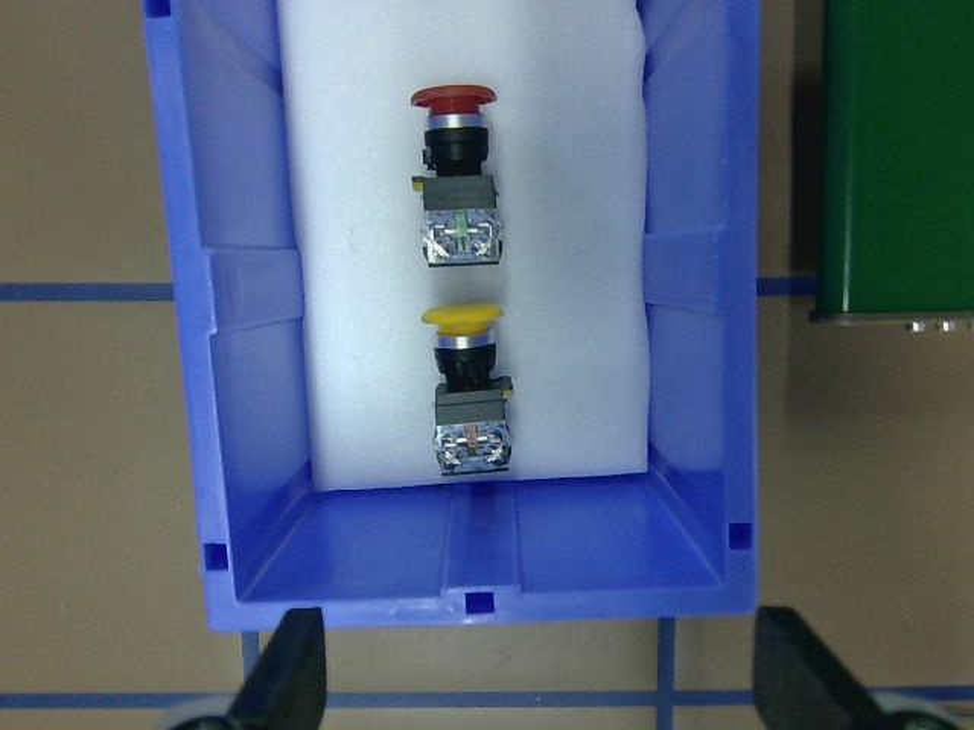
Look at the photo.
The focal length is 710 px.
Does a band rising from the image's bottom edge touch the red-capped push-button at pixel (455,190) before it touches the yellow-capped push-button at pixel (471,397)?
no
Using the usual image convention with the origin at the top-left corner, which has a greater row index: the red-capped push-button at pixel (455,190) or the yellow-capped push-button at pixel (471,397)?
the yellow-capped push-button
